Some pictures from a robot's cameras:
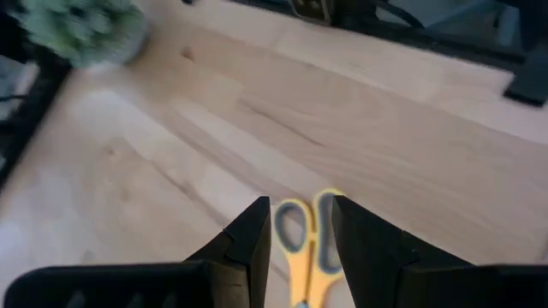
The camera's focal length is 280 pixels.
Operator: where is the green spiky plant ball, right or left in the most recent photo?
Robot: Left.
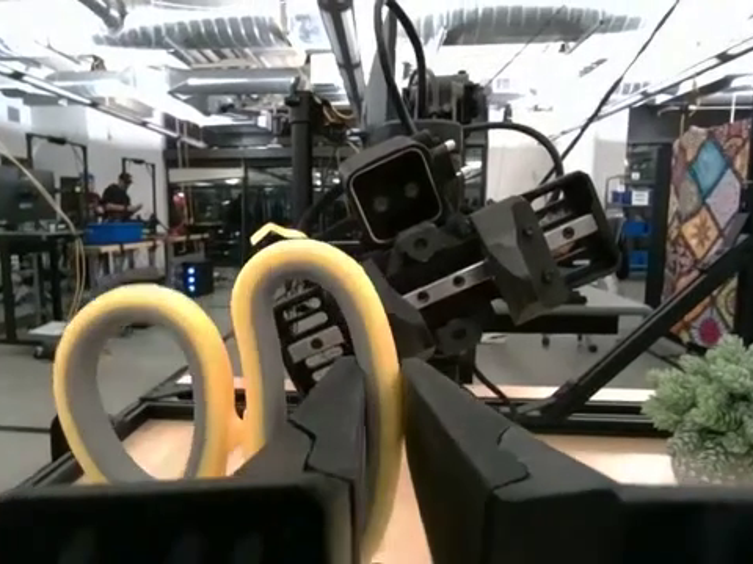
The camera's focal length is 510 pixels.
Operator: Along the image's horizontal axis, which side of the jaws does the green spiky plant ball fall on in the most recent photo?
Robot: Right.
